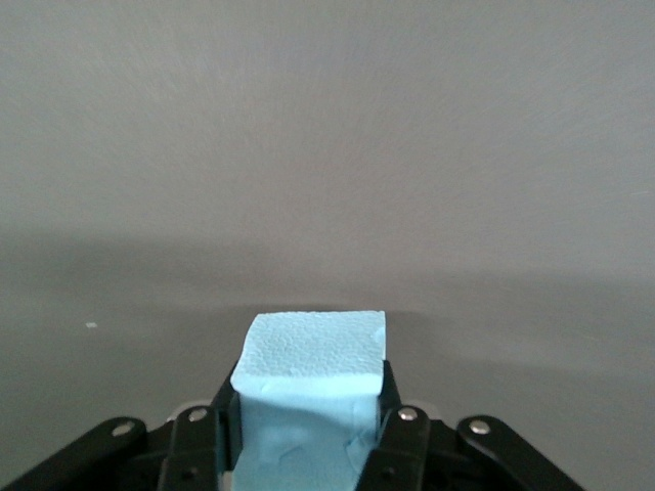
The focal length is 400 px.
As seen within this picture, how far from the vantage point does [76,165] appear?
21.8cm

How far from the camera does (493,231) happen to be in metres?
0.213

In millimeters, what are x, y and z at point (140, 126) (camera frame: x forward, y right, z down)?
(213, -102, -65)

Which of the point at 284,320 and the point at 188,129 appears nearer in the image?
the point at 284,320

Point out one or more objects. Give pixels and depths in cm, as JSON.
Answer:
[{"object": "light blue block", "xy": [307, 394], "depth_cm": 13.8}]

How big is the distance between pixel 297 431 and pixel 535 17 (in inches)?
8.59

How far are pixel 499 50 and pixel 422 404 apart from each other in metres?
0.196

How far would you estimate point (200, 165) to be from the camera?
0.215 meters

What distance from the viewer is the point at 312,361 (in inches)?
5.84

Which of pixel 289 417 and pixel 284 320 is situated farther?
pixel 284 320

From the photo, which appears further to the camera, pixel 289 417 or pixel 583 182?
pixel 583 182

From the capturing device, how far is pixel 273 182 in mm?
214

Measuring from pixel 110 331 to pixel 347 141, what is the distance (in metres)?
0.178

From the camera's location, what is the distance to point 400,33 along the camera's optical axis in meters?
0.198

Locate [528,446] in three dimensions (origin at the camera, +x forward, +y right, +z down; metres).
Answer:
(0.099, 0.050, 0.051)

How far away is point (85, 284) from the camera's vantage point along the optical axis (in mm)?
230

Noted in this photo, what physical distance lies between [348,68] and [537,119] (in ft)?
0.330

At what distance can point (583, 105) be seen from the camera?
0.655ft
